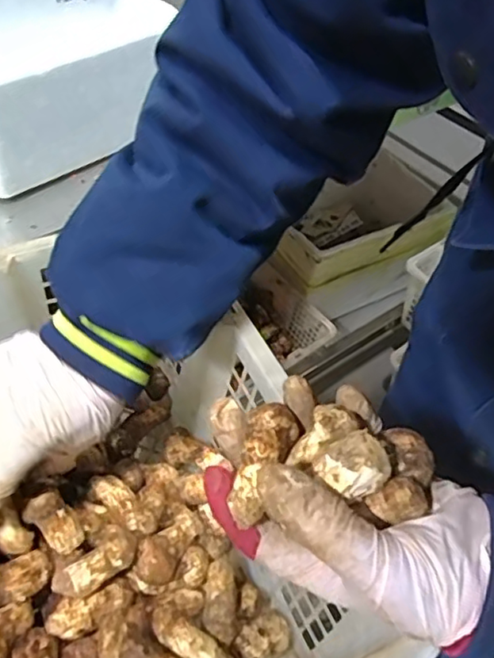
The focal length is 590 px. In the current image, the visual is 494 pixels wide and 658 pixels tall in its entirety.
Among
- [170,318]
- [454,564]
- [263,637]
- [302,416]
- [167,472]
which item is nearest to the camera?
[454,564]

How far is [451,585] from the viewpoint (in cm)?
25.2

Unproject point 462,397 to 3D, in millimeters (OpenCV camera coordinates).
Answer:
(159, 49, 460)

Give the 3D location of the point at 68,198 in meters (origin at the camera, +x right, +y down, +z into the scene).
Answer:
(-0.170, -0.125, 0.545)

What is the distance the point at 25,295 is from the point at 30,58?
0.719 ft

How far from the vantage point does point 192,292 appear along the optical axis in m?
0.343

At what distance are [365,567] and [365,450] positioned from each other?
0.048 m

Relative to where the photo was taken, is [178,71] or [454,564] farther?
[178,71]

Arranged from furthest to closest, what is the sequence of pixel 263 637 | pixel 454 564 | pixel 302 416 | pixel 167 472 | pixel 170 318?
pixel 167 472
pixel 263 637
pixel 170 318
pixel 302 416
pixel 454 564

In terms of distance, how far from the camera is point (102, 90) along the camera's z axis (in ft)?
1.660

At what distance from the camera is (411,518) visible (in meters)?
0.276

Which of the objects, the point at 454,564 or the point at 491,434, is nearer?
the point at 454,564

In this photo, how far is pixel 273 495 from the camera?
25.5 cm

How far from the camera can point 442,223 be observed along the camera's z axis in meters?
1.401

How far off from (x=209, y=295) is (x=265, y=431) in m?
0.095

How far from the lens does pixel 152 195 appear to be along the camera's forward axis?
1.051ft

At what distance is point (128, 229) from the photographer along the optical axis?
32.3 centimetres

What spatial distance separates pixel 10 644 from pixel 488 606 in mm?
272

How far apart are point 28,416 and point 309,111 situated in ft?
0.764

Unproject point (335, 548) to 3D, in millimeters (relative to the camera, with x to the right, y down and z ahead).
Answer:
(34, 87, 249)

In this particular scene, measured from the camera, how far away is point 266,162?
1.087 ft

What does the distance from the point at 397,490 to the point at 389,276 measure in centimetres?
123.7

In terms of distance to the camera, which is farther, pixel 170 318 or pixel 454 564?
pixel 170 318
